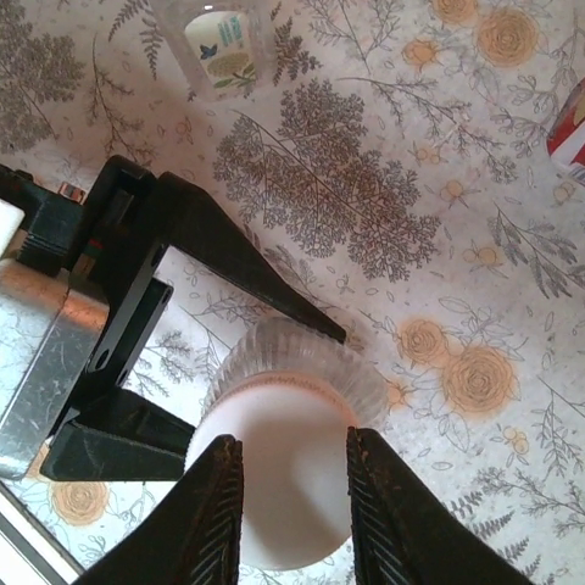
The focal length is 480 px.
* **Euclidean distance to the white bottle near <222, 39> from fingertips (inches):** 9
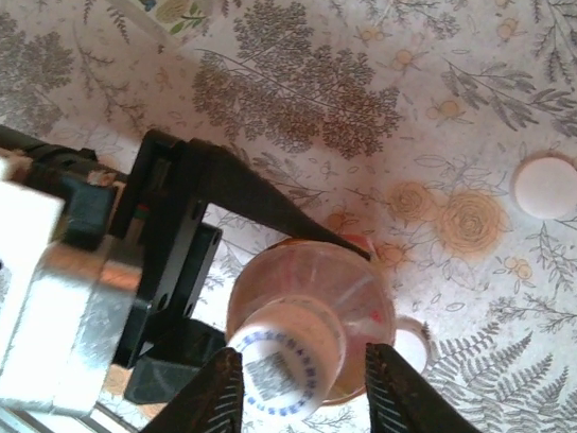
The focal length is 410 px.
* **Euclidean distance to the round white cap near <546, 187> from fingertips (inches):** 9
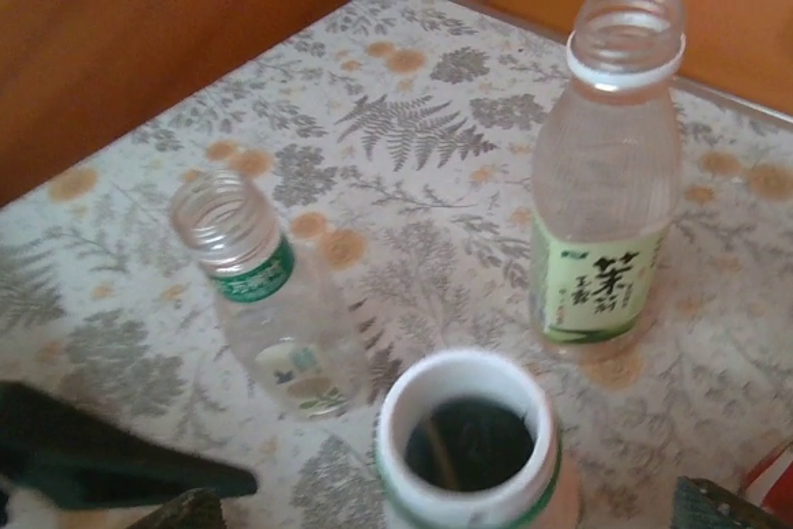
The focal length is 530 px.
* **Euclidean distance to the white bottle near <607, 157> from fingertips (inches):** 6
